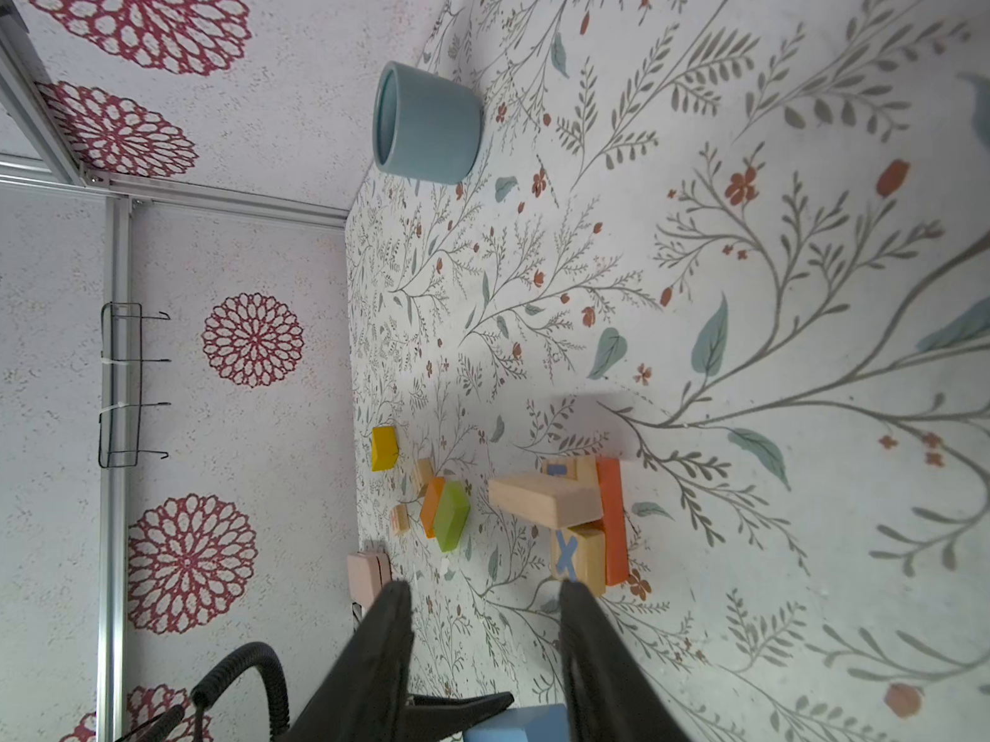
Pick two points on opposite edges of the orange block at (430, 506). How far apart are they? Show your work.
Real size ≈ 6.2 cm
Edges: (426, 534), (436, 476)
Apparent size = √((436 - 426)² + (534 - 476)²) = 59 px
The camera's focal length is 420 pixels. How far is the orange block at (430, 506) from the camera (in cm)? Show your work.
Distance from the camera = focal length · real size / apparent size = 420 · 6.2 / 59 = 44.1 cm
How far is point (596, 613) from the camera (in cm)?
8.1
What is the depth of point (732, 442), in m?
0.18
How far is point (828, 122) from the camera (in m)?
0.14
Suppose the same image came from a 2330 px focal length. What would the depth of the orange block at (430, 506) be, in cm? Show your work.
Distance from the camera = focal length · real size / apparent size = 2330 · 6.2 / 59 = 244.8 cm
